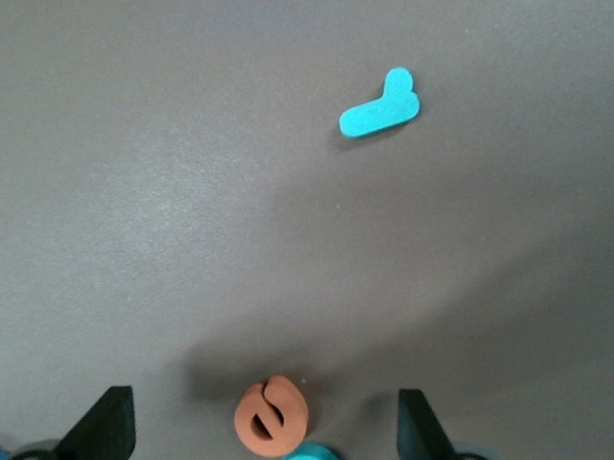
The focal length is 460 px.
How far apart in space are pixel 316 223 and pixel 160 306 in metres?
0.065

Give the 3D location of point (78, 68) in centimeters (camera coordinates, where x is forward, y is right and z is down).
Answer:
(16.5, -8.3, -5.8)

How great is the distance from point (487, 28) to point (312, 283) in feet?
0.333

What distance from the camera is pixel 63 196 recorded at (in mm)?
169

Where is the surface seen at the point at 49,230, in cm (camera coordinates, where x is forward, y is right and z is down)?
(17.1, -9.7, 0.0)

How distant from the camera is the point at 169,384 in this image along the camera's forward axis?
170mm

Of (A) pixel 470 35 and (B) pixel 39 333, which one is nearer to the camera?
(A) pixel 470 35

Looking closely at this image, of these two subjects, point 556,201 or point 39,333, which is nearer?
point 556,201

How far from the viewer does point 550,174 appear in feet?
0.492

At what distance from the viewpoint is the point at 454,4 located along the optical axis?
149 mm

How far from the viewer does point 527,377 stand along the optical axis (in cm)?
15.5

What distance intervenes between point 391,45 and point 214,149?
0.069 m

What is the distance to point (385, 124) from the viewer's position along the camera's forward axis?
0.483ft

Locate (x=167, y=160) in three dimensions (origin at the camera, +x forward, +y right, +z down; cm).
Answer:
(16.4, -5.0, -2.5)

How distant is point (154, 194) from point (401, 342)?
102 mm

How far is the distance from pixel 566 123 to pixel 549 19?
33 mm

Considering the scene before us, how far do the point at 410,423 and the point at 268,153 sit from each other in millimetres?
97

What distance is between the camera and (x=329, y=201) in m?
0.158

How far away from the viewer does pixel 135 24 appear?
0.530ft

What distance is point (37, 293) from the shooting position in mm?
173
